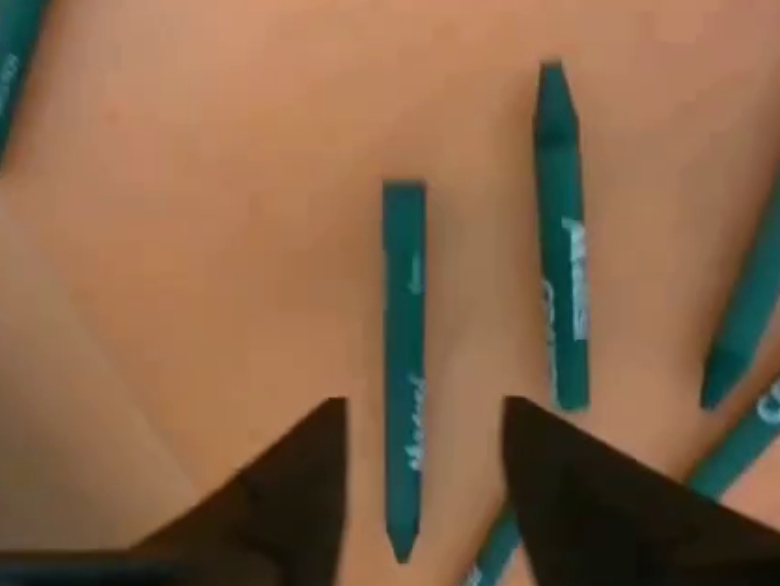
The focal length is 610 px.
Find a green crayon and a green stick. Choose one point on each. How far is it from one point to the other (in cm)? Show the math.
Green crayon: at (8, 38), depth ≈ 10.0 cm
Green stick: at (557, 124), depth ≈ 10.2 cm
Offset in the image plane ≈ 9.3 cm
Depth offset = 10.2 - 10.0 = 0.2 cm
Total distance = √(offset in the image plane² + depth offset²) = √(9.3² + 0.2²) = 9.3 cm
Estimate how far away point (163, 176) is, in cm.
11.4
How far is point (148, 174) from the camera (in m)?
0.114
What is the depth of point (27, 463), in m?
0.142
